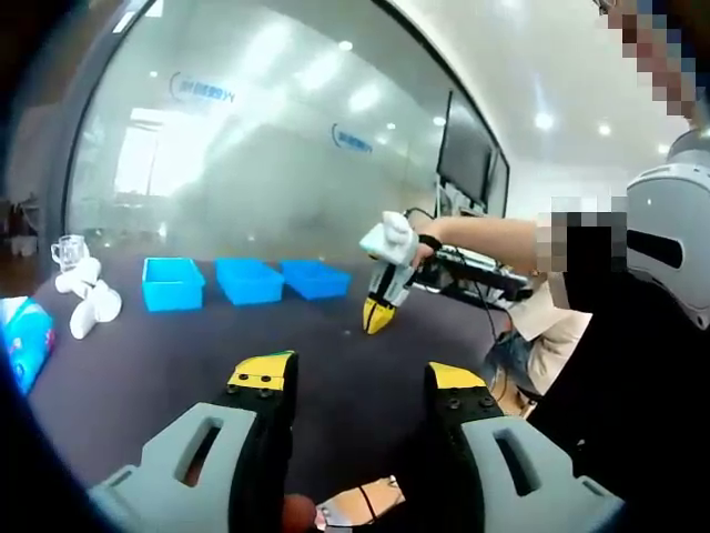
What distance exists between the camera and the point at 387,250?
1.161ft

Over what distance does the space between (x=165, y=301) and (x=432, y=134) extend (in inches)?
62.31

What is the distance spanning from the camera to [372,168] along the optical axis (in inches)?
41.40

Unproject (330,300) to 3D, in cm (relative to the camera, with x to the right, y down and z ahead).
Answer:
(-7.4, 10.2, 53.8)

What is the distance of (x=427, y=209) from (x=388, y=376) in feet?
4.44

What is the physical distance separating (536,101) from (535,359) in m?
2.35

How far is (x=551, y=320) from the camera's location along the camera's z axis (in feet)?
2.08

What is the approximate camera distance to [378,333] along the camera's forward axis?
41.1 centimetres

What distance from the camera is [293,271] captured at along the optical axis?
0.56 m

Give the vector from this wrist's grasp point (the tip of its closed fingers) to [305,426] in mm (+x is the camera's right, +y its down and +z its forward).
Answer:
(-50, 110, 50)

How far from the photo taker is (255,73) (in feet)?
1.81

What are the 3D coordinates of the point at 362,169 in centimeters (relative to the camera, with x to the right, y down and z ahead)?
(0.2, -39.0, 100.9)

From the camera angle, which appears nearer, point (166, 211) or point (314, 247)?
point (166, 211)

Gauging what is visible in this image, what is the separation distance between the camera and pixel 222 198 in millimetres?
626

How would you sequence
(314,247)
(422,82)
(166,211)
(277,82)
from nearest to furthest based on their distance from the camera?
(166,211)
(277,82)
(314,247)
(422,82)

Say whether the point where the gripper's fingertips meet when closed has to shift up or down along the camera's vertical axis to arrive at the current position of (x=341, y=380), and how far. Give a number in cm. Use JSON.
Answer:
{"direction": "down", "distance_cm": 10.3}

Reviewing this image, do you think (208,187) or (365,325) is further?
(208,187)

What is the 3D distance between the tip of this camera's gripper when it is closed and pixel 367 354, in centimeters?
23.2

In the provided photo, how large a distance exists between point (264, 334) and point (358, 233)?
81.2cm

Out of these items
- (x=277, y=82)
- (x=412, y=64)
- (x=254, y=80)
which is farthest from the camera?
(x=412, y=64)

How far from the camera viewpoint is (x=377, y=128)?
1008 mm

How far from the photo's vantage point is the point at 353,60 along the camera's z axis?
31.16 inches

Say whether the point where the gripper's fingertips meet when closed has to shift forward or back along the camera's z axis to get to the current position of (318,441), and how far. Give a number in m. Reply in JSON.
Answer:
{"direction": "forward", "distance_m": 0.036}

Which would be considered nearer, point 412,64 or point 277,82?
point 277,82

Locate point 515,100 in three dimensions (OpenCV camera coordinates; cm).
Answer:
(154.2, -156.1, 159.2)

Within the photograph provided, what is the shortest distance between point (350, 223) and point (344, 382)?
32.96 inches

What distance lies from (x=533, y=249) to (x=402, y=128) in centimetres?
109.2
